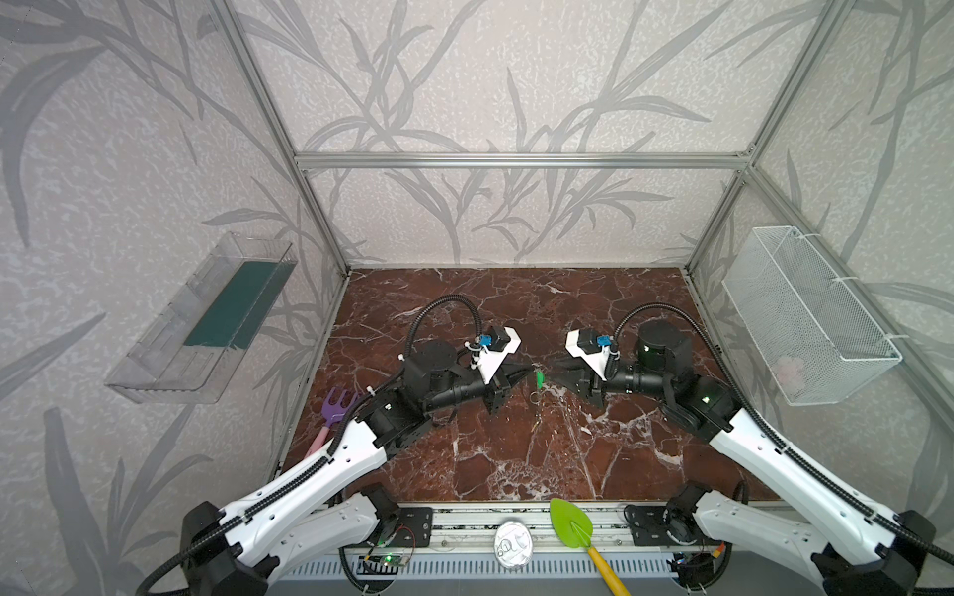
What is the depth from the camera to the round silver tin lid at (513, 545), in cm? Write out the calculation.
Real size ≈ 7.2 cm
Opposite edges: (494, 545), (532, 545)
Size in the image = 532 − 494 = 38 px
Focal length ≈ 370 px
Distance = focal length × real size ÷ size in the image = 370 × 7.2 ÷ 38 = 70.1 cm
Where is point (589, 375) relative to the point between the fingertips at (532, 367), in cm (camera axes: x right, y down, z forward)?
8.6, 0.0, -6.6
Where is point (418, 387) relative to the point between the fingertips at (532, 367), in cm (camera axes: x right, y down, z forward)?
-17.0, 0.0, -14.7
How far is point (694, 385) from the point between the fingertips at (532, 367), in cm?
25.6
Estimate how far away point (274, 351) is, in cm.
91.6
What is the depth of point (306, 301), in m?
1.065
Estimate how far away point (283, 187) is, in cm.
95.1
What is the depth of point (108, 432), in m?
0.533
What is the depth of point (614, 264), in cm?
127.3
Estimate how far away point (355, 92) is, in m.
0.849
